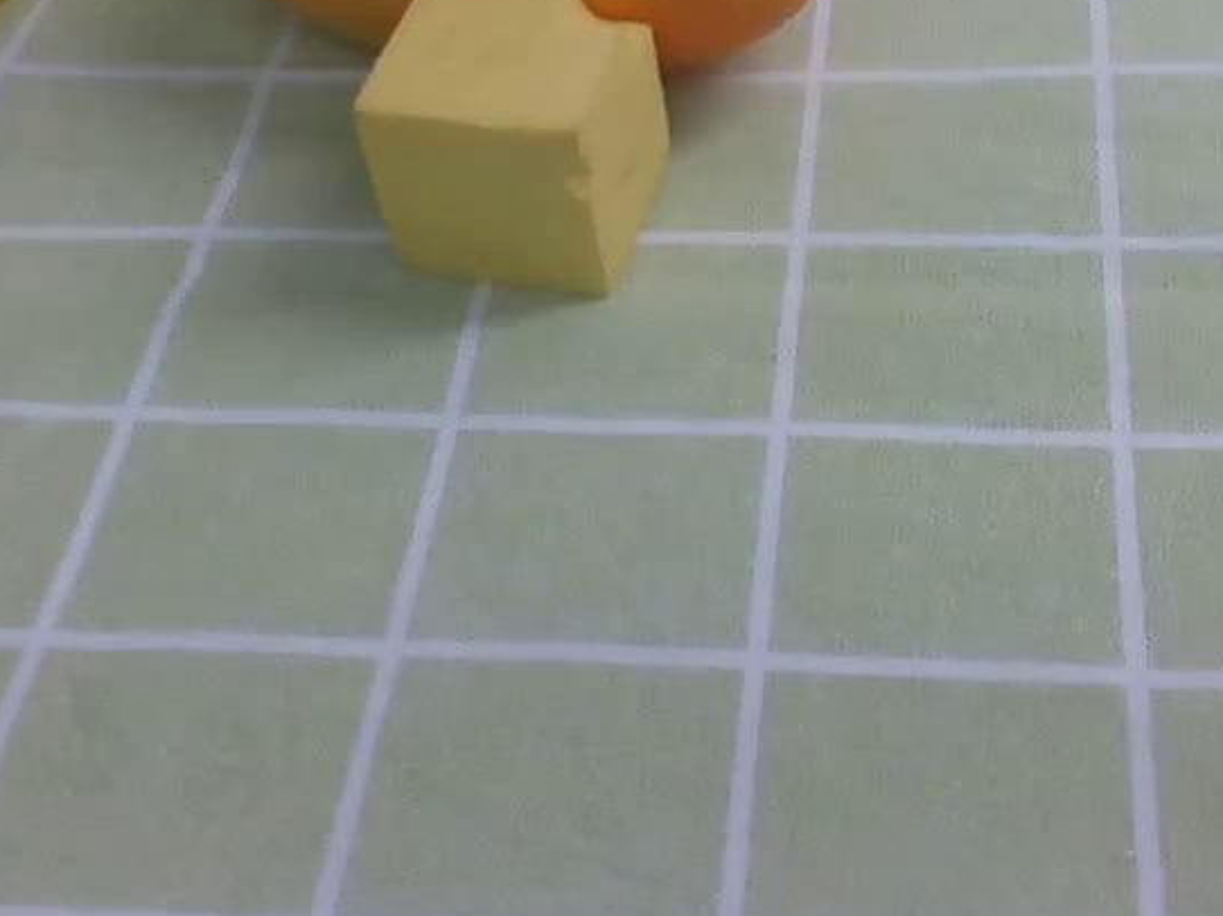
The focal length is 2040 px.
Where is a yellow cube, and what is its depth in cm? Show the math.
Position in the image: (517, 131)
Edge pixels: (356, 106), (667, 150)
Apparent size = √((667 - 356)² + (150 - 106)²) = 314 px
Actual size ≈ 4.9 cm
Distance from the camera = focal length × actual size / apparent size = 2040 × 4.9 / 314 = 31.8 cm
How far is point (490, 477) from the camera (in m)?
0.290
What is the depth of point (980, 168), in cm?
32.2
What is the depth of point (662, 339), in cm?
30.4
